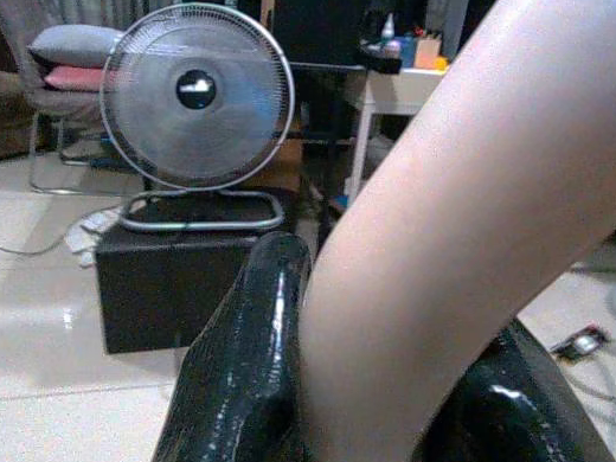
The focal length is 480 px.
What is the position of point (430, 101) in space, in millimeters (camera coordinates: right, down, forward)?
(18, -19, 68)

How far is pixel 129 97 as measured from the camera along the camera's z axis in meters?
1.070

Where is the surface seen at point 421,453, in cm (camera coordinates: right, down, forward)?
(1.6, 3.2, 6.9)

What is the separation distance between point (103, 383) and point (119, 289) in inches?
8.20

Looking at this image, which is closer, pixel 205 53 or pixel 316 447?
pixel 316 447

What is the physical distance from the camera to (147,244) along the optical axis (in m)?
1.056

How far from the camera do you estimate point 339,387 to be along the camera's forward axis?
6.2 centimetres

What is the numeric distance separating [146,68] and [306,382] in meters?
1.138

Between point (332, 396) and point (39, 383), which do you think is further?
point (39, 383)

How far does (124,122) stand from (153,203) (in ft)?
0.709

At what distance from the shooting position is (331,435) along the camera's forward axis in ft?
0.214

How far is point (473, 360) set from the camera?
0.197 ft

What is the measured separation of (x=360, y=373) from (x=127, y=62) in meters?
1.162

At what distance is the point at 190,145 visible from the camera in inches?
42.97

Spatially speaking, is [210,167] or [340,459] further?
[210,167]

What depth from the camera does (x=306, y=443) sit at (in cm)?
6.7

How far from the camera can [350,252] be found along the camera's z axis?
6.0cm

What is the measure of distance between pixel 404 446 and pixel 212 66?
1115 mm

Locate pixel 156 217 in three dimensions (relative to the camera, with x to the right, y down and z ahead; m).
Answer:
(-0.357, -0.033, 1.130)

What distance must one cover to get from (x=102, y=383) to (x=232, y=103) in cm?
68.9

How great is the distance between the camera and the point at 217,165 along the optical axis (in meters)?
1.103
